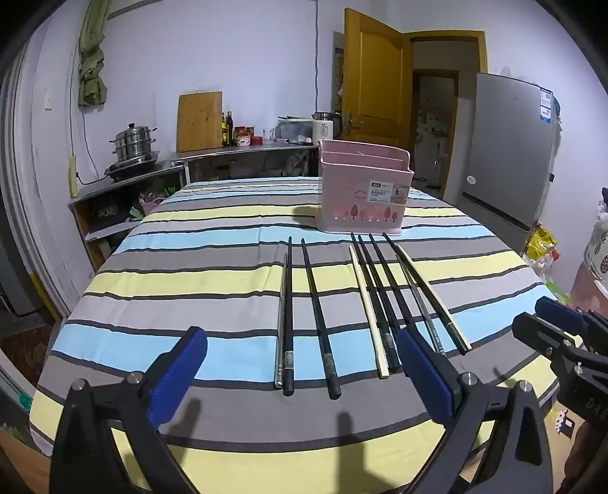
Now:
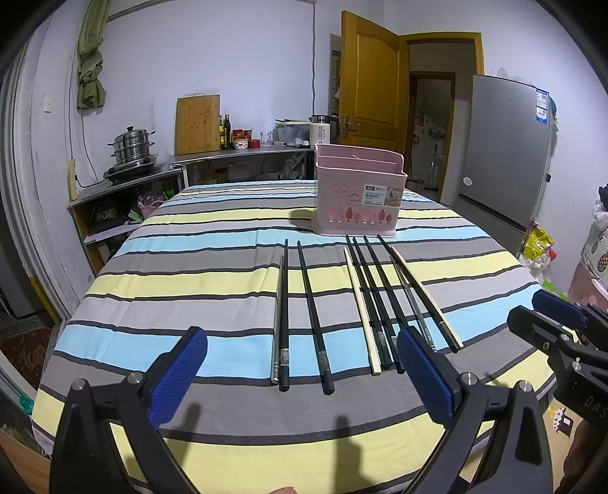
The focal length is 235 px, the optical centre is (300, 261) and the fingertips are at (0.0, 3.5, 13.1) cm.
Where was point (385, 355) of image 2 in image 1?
[393, 357]
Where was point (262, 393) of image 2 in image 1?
[266, 398]
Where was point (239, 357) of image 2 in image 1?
[241, 359]
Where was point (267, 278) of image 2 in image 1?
[270, 277]
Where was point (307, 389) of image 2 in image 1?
[313, 393]
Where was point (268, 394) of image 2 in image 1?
[271, 398]
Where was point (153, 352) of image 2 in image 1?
[152, 352]
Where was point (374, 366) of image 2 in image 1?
[382, 369]
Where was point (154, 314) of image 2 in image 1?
[154, 314]
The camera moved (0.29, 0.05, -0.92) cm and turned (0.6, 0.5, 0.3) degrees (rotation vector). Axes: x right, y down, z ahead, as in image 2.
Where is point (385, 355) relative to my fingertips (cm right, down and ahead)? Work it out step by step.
In image 1: (393, 357)
Lens distortion: too large to triangulate
Depth ≈ 18.7 cm
Right of the camera ≈ 7.5 cm
Down from the camera ≈ 8.4 cm
Offset = (right, down, depth) - fingertips = (7.5, 8.4, 18.7) - (0.0, 3.5, 13.1) = (7.5, 4.9, 5.6) cm
Would closing now pinch that exact spot? no
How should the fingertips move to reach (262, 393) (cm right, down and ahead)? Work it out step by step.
In image 1: (266, 398)
Lens distortion: too large to triangulate
Depth ≈ 15.6 cm
Right of the camera ≈ -2.9 cm
Down from the camera ≈ 10.1 cm
Offset = (right, down, depth) - fingertips = (-2.9, 10.1, 15.6) - (0.0, 3.5, 13.1) = (-2.9, 6.6, 2.5) cm
Would closing now pinch that exact spot? no
